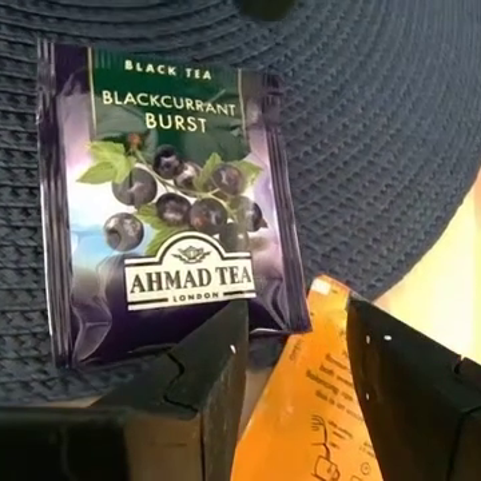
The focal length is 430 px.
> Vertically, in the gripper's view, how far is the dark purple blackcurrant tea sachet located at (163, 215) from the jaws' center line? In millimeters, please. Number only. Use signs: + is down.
-25
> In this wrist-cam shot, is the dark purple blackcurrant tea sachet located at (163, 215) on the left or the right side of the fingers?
left
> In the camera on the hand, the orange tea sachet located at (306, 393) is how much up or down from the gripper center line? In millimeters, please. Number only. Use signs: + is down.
+20
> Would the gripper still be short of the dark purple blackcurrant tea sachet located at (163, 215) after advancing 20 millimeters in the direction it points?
no
